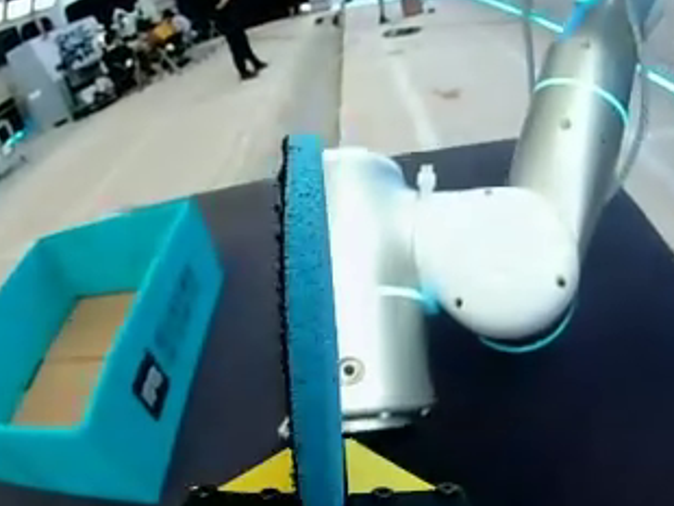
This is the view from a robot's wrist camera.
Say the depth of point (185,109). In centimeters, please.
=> 450.7 centimeters.
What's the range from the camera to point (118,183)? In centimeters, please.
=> 331.6 centimeters.
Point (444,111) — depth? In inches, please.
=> 117.7 inches.
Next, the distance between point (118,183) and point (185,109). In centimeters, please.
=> 153.7 centimeters.
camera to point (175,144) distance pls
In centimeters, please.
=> 368.4 centimeters.
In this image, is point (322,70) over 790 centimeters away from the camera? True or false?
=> False.
